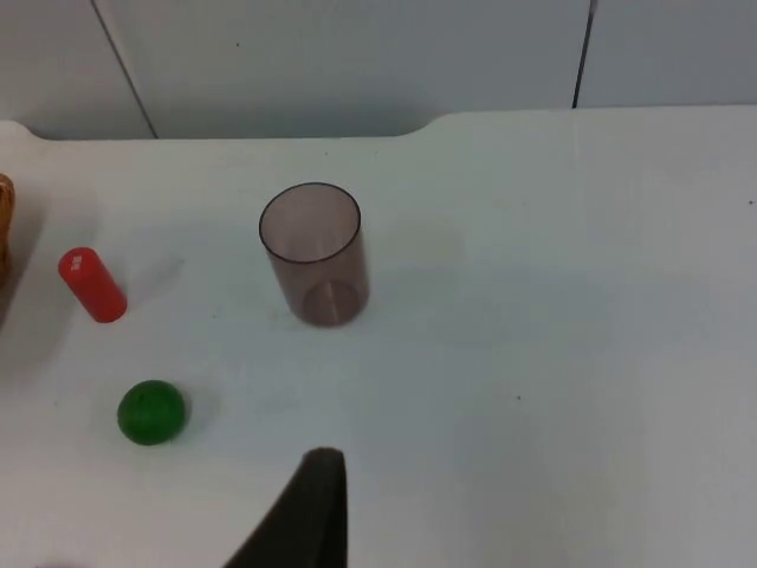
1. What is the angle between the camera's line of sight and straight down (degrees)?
37
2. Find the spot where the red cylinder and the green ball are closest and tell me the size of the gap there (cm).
9.2
